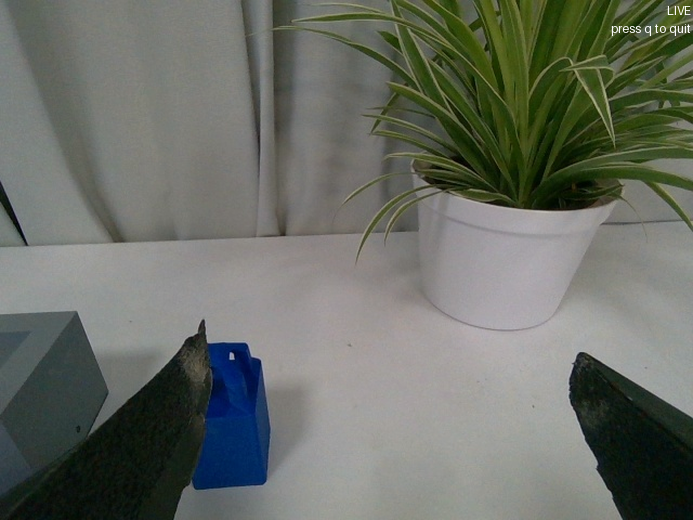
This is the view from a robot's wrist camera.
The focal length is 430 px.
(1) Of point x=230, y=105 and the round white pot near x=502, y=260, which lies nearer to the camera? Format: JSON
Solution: {"result": "round white pot near x=502, y=260"}
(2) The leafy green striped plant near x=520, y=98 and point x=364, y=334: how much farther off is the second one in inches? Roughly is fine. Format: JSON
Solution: {"result_in": 3}
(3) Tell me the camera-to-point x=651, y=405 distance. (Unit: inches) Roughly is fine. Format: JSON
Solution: {"result_in": 3}
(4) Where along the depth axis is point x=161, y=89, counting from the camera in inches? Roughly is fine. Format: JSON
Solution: {"result_in": 18}
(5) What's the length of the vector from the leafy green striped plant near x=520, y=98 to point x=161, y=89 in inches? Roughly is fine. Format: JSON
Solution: {"result_in": 14}
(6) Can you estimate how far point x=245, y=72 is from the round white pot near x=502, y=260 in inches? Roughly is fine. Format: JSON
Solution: {"result_in": 12}
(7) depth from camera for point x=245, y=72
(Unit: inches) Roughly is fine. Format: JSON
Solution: {"result_in": 17}
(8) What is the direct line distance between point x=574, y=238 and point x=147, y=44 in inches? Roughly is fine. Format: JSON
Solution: {"result_in": 17}
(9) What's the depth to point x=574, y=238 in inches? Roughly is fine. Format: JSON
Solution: {"result_in": 14}
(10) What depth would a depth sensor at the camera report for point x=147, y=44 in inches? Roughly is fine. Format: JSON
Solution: {"result_in": 17}
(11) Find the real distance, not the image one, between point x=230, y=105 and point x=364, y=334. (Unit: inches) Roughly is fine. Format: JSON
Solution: {"result_in": 11}
